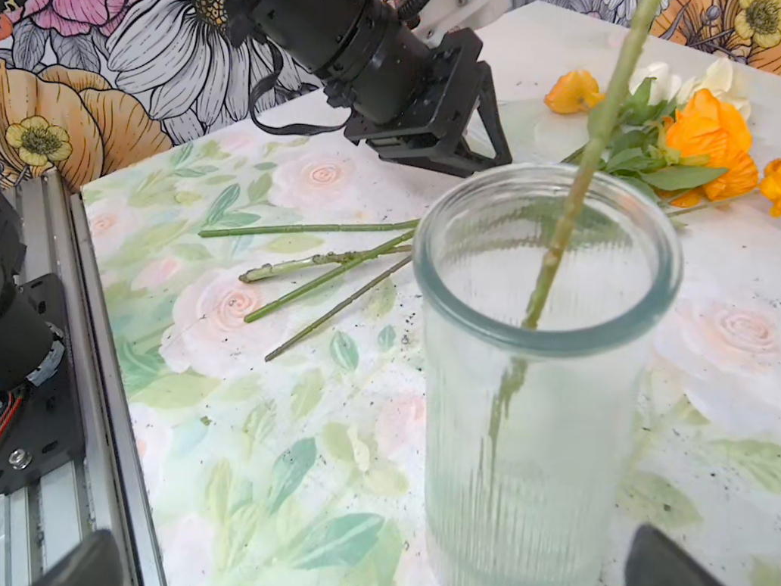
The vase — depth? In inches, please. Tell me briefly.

Close to 7.6 in.

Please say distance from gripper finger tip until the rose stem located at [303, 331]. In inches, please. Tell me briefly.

roughly 11.8 in

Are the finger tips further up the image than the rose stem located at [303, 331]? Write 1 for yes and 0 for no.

0.

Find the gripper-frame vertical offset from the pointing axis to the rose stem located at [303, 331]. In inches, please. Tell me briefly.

The gripper should go 5.1 in down.

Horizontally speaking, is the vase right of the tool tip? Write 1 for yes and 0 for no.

1

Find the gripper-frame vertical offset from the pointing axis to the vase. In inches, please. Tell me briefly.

Move 3.7 in down.

